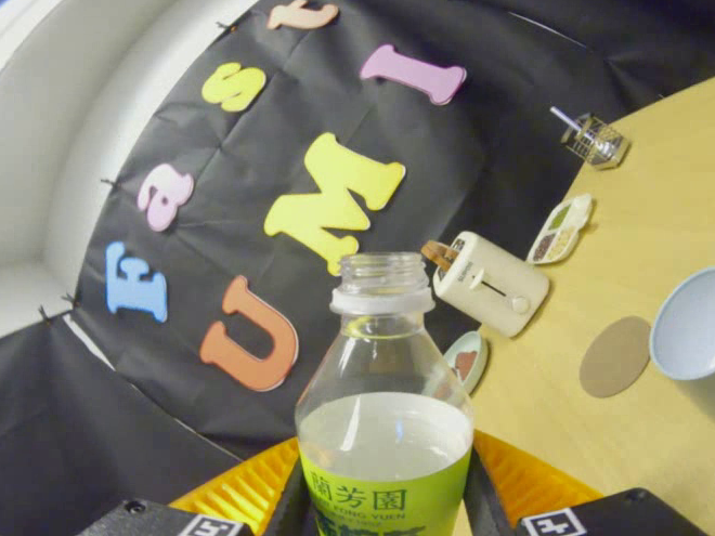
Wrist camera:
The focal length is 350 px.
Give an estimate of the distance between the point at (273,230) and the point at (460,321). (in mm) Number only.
570
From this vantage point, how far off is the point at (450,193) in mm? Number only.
813
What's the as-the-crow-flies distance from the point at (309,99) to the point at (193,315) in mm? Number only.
832
